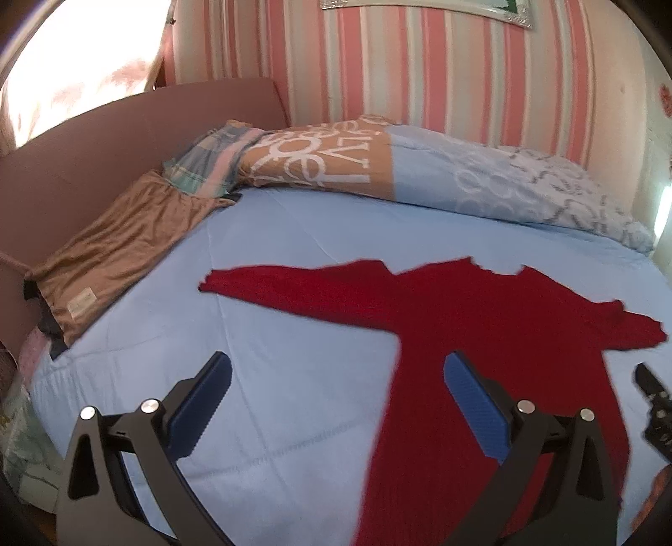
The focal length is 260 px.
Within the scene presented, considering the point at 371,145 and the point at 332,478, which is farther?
the point at 371,145

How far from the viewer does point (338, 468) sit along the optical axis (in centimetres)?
22.7

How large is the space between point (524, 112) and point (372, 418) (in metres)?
1.83

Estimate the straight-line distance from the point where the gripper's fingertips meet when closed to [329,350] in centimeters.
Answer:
24.2

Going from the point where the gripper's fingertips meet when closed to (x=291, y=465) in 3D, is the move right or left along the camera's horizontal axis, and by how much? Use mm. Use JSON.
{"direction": "left", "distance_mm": 51}

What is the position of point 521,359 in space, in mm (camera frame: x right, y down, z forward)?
(282, 128, 306)

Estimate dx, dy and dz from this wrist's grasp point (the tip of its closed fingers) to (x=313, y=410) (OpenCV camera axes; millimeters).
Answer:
(-29, 131, 156)

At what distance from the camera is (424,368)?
316mm

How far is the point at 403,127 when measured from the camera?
1.05 meters

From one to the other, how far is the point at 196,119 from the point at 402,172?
97.6 cm

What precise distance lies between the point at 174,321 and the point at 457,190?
783mm

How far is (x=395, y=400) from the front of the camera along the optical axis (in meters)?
0.28

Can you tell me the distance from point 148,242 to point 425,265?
28.30 inches

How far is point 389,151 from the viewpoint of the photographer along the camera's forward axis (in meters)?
0.74

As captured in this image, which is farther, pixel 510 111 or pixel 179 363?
pixel 510 111

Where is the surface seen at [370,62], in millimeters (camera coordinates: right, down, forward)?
(212, -1335, 1200)

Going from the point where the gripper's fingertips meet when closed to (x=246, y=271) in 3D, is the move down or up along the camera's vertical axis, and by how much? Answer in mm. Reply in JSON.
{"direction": "up", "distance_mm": 43}

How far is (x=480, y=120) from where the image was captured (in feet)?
4.00

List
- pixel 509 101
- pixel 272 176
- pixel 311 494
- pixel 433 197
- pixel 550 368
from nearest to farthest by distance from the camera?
1. pixel 311 494
2. pixel 550 368
3. pixel 433 197
4. pixel 272 176
5. pixel 509 101

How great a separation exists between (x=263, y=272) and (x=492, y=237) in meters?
0.58

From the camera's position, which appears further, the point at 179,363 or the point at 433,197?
the point at 433,197

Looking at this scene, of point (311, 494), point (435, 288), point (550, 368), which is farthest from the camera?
point (435, 288)

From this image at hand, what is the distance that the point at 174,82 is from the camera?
31.58 inches

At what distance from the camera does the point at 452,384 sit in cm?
10.0

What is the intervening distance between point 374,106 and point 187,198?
1.28m

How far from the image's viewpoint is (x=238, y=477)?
0.21 metres

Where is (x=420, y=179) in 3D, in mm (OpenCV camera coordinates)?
(247, -285, 699)
